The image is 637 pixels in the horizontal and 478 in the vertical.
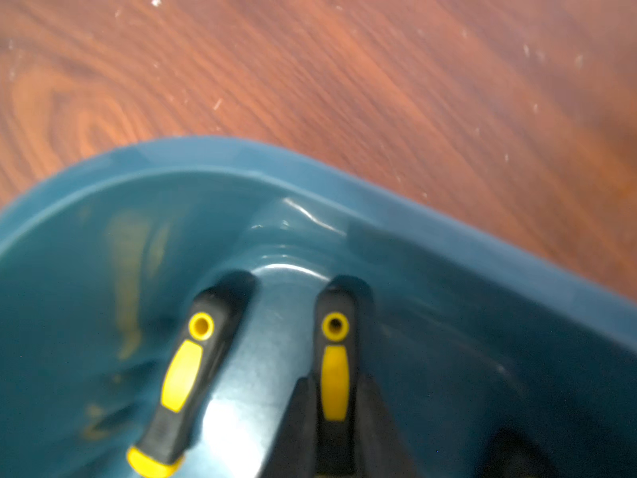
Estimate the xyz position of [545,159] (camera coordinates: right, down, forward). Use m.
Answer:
(0.094, -0.031, 0.111)

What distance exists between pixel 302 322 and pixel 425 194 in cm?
7.0

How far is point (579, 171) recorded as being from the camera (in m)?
0.110

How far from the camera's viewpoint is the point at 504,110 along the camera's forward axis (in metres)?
0.115

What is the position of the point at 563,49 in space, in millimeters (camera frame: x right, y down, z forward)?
(107, -77, 117)

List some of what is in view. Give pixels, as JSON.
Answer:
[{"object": "box wall", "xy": [219, 153]}]

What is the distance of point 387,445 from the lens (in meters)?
0.061

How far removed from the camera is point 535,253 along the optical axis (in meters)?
0.107

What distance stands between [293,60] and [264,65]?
14 millimetres

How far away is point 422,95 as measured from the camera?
0.117 meters

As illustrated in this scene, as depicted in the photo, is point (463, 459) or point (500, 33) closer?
point (463, 459)

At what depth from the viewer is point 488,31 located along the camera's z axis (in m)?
0.119

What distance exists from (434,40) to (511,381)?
13.5cm

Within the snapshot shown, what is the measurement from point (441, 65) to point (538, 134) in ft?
0.161

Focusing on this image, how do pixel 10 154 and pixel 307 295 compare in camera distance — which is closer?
pixel 307 295

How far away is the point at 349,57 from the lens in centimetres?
12.2

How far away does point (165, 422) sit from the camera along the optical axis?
0.090m

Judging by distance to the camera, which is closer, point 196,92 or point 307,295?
point 307,295
